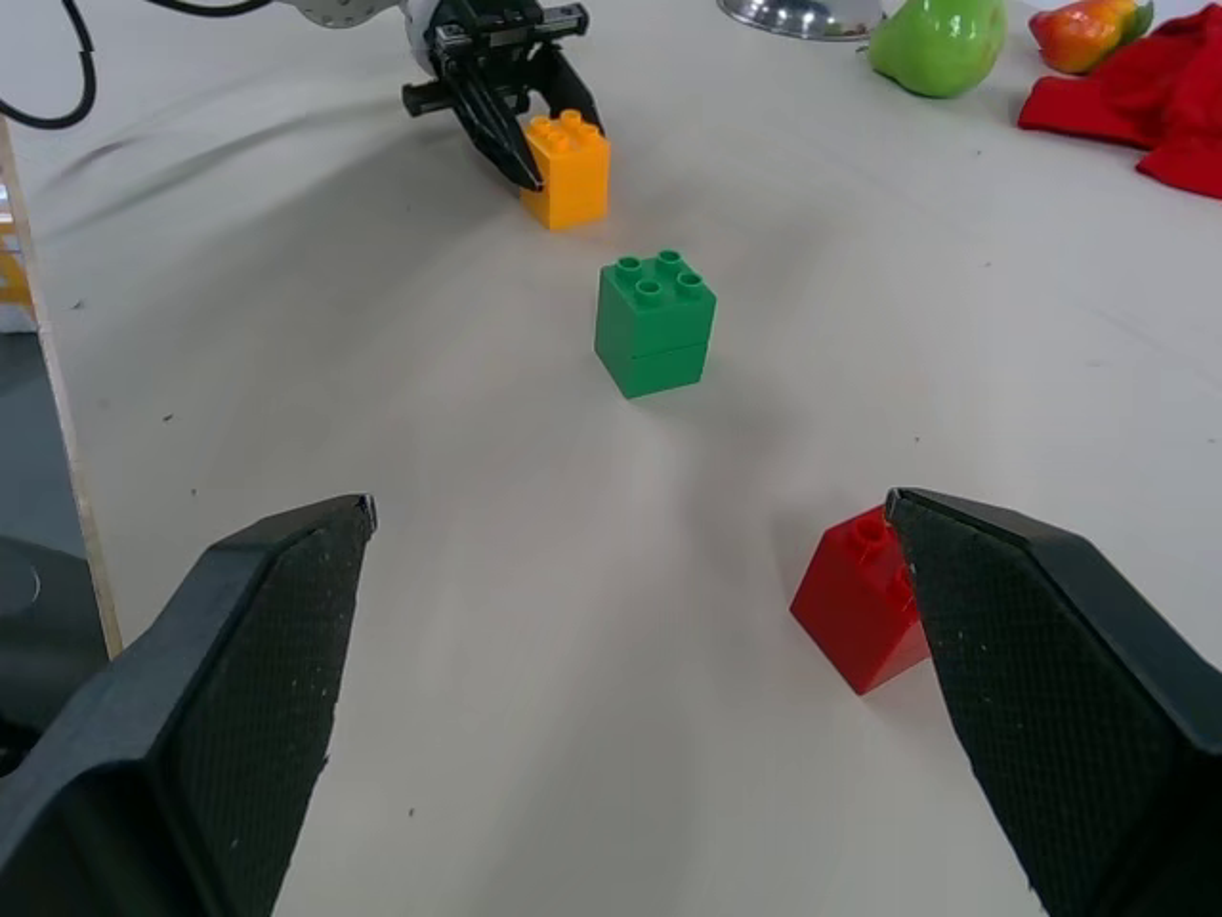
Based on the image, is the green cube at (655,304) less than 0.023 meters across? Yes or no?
No
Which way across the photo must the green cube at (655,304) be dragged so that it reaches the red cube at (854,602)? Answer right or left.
Right
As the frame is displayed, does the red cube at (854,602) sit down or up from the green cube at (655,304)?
Down
